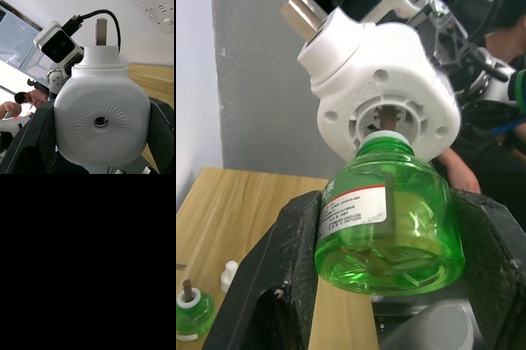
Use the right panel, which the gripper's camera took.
1. Is the brown wick seen at (187, 291) located more distant from the camera compared to the point at (260, 248)?
yep
2. Does the camera see the point at (243, 59) at a greater distance than the point at (376, 215)?
yep
3. Checking: how far is the green translucent liquid bottle seen at (388, 218) from my camera right now, in centimeters? Tell me briefly.
Roughly 7.4 centimetres.
4. how much further is the point at (286, 193) than the point at (194, 257) from the cam
I need it in centimeters. Tell me briefly.
About 14.5 centimetres further away.
5. Find the depth of the point at (198, 163). I need it in centimeters. Tell me briefly.
Its depth is about 55.3 centimetres.
6. Quick check: how far is the green translucent liquid bottle seen at (388, 218) from the brown wick seen at (187, 291), in centimeters? Tell me briefly.
The distance is about 29.8 centimetres.
